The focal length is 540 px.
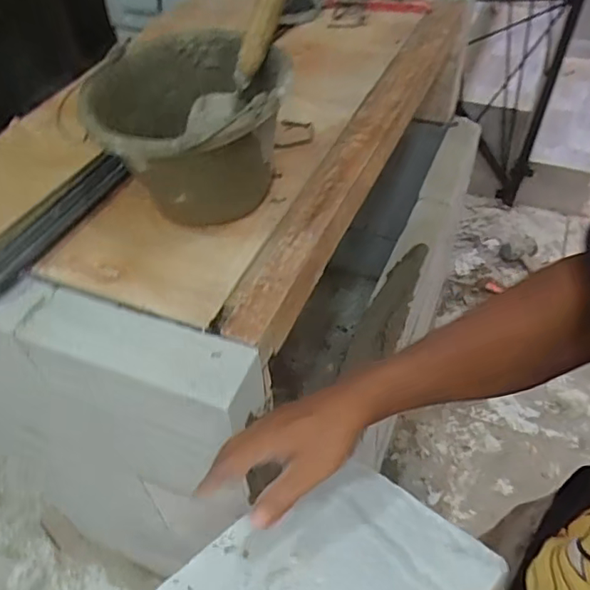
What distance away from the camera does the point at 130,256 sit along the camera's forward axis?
640 mm

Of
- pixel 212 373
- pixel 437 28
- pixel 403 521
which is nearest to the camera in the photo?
pixel 403 521

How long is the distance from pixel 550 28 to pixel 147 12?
3.941 feet

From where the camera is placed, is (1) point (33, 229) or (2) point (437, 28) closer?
(1) point (33, 229)

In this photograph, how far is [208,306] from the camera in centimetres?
58.0

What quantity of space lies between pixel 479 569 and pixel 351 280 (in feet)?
4.262

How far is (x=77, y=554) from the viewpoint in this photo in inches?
49.24

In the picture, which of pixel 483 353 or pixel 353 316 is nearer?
pixel 483 353

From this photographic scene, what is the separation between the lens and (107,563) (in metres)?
1.246

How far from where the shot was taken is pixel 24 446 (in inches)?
33.93

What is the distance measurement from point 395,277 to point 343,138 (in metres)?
0.329

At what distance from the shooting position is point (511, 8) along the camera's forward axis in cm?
163.4

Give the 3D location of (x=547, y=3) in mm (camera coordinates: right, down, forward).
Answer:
(743, -856, 1584)

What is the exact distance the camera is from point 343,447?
0.420 m

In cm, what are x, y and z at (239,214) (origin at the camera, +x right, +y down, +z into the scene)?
(-6.9, -9.9, 66.6)

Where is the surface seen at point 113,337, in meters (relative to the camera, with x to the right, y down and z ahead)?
(-0.191, 0.045, 0.567)

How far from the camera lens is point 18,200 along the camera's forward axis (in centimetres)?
74.9

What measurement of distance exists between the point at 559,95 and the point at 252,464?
223.6 centimetres

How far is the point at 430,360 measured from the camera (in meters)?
0.422

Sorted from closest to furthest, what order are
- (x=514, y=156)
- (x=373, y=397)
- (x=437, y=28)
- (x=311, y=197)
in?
(x=373, y=397), (x=311, y=197), (x=437, y=28), (x=514, y=156)

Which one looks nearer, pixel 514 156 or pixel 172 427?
pixel 172 427

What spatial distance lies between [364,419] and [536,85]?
1.791 metres

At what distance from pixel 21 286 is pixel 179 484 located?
328 mm
